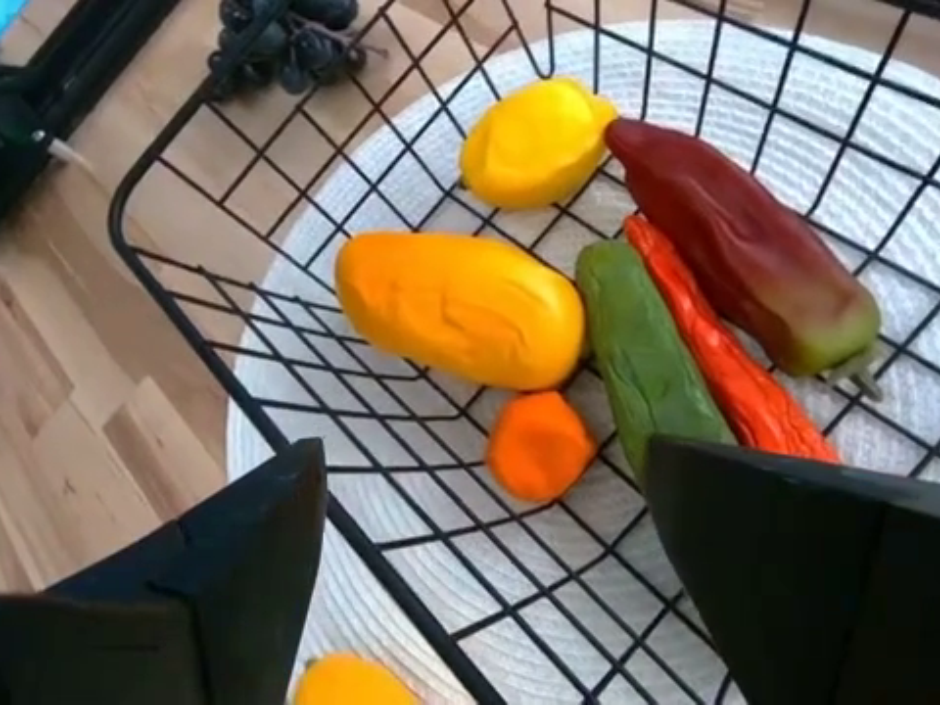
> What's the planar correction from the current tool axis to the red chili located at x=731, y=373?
Right by 9.6cm, then down by 3.1cm.
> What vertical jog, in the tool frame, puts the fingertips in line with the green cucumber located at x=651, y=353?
Down by 2.5cm.
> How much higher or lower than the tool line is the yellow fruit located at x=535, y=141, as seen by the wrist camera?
Up by 4.5cm.
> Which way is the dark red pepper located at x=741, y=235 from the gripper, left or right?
Right.
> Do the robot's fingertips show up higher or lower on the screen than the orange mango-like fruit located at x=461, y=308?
Lower.
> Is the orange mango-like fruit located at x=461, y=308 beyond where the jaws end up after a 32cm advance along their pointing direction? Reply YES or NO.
NO.
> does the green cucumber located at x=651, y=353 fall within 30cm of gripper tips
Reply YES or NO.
YES.
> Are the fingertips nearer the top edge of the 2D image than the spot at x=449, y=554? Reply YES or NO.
YES.
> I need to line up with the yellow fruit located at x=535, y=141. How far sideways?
Right by 3.4cm.
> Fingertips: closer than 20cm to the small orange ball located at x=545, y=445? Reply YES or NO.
YES.
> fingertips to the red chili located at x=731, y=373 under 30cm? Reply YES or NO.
YES.
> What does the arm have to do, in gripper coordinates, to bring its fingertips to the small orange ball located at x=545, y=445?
Right by 3.2cm, then down by 6.1cm, then forward by 11.7cm.
